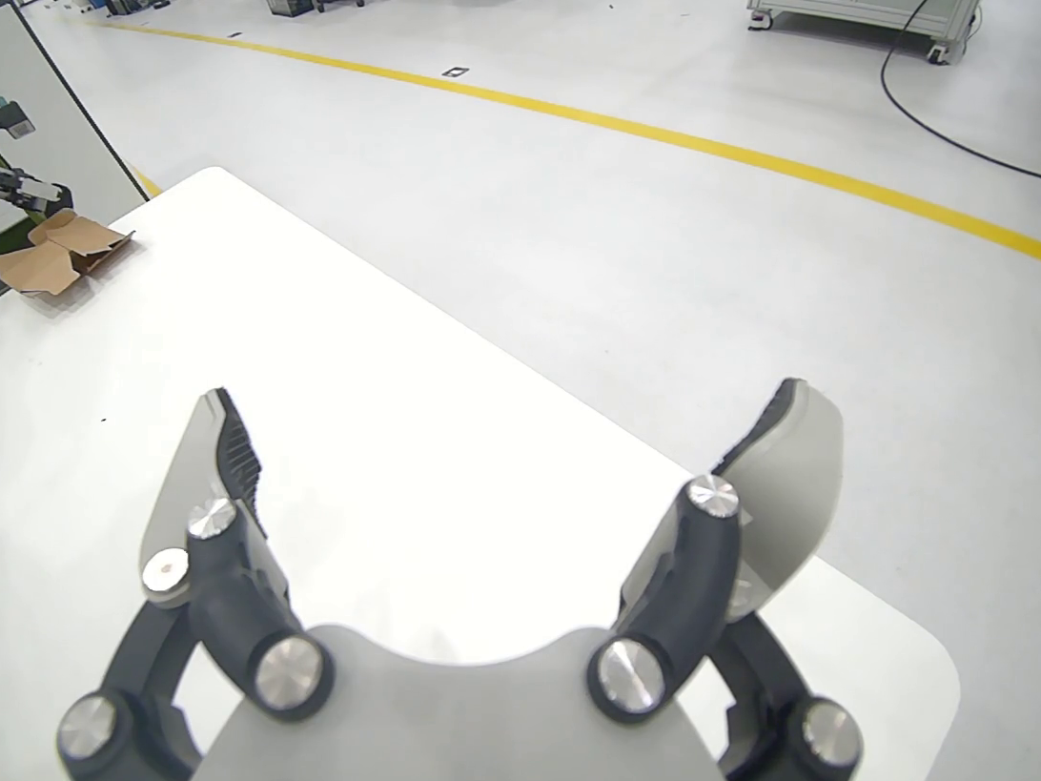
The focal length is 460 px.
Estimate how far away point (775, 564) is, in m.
0.076
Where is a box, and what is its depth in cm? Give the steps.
Location: (71, 244)
Endpoints: (12, 288), (98, 224)
Size in the image = √((98 − 12)² + (288 − 224)²) = 107 px
Physical size ≈ 13.4 cm
Depth = focal length × physical size ÷ size in the image = 460 × 13.4 ÷ 107 = 57.6 cm
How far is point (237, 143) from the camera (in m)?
2.102
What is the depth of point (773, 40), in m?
2.176
